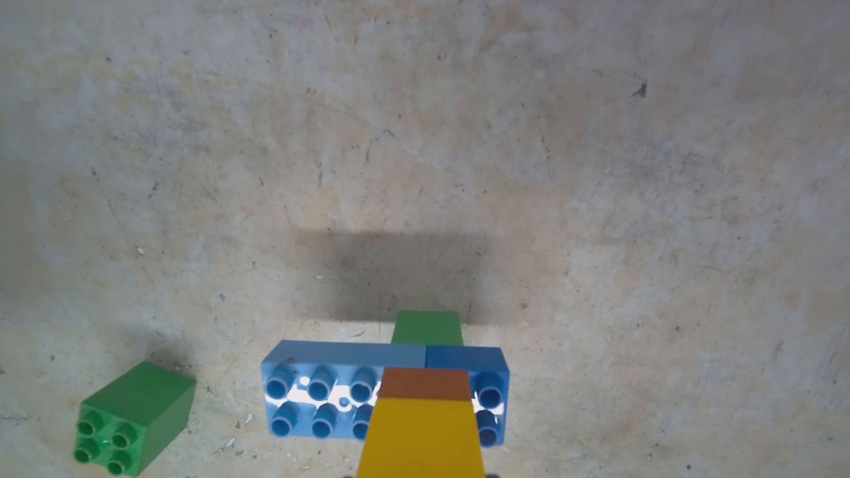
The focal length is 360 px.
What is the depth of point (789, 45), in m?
0.150
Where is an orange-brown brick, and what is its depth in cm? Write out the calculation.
Location: (426, 385)
Edge pixels: (381, 384), (470, 385)
Span in pixels = √((470 − 381)² + (385 − 384)²) = 89 px
Physical span ≈ 2.9 cm
Depth = focal length × physical span ÷ span in pixels = 360 × 2.9 ÷ 89 = 11.7 cm
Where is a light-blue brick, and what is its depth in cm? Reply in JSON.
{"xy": [328, 382], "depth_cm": 13.1}
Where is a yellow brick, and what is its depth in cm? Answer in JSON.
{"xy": [420, 449], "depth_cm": 9.1}
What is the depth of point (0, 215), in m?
0.187
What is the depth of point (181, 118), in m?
0.170
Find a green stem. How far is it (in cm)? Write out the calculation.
Location: (426, 326)
Edge pixels: (394, 327), (461, 329)
Span in pixels = √((461 − 394)² + (329 − 327)²) = 67 px
Physical span ≈ 3.1 cm
Depth = focal length × physical span ÷ span in pixels = 360 × 3.1 ÷ 67 = 16.7 cm
